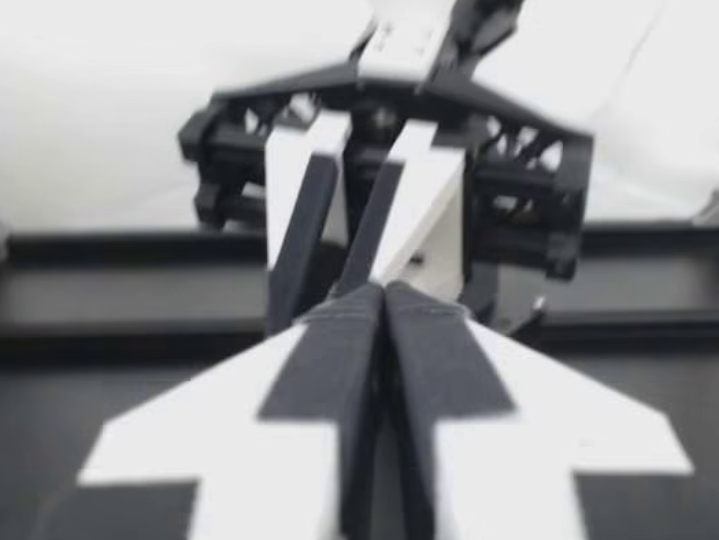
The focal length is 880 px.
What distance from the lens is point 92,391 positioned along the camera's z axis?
653 millimetres

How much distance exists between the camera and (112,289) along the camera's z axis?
777 mm

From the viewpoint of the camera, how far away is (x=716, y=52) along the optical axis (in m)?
0.797

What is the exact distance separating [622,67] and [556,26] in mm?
77

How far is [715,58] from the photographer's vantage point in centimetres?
79.9

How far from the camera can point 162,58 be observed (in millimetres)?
817

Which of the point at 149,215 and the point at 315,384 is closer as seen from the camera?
the point at 315,384

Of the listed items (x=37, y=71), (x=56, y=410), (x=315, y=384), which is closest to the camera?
(x=315, y=384)

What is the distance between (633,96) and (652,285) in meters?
0.212

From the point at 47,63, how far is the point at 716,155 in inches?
24.98

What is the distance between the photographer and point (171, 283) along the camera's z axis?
2.582 ft

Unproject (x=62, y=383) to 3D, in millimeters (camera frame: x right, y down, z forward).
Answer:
(-222, 85, 663)

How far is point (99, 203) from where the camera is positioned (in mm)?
885

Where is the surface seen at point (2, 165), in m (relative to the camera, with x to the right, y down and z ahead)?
(-0.339, -0.100, 0.842)

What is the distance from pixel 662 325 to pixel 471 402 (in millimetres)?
657

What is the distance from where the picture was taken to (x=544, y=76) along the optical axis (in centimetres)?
85.5

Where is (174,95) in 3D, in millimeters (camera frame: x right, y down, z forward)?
(-175, -166, 836)

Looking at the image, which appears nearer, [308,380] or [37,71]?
[308,380]

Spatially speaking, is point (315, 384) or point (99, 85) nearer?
point (315, 384)

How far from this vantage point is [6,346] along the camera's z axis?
694mm

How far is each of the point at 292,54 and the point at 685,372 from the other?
45.0cm

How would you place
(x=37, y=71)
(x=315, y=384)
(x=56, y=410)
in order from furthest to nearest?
(x=37, y=71)
(x=56, y=410)
(x=315, y=384)
